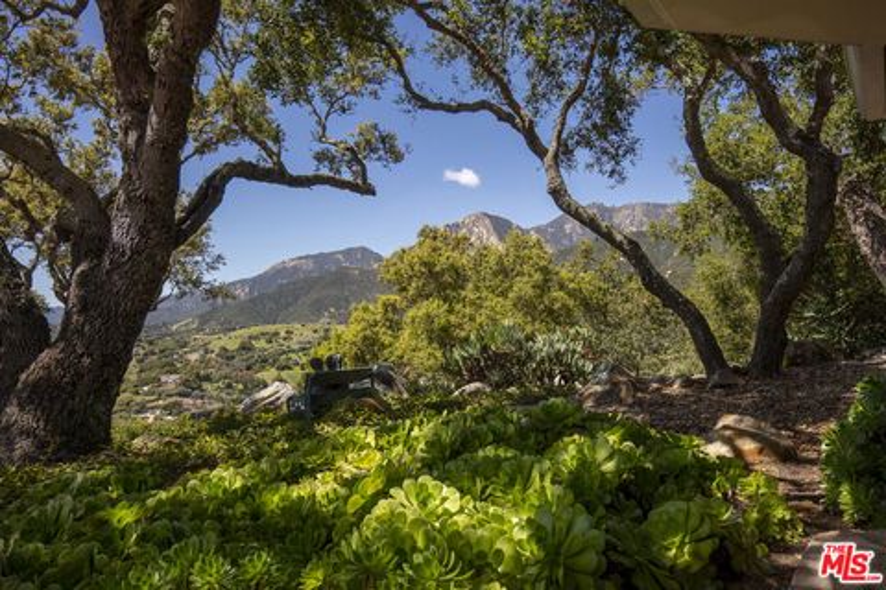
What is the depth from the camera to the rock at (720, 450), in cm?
505.9
